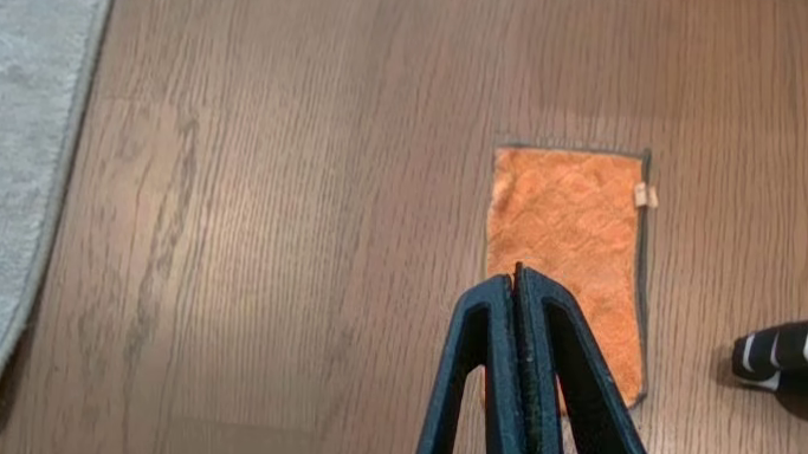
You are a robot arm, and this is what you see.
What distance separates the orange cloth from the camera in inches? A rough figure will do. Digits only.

27

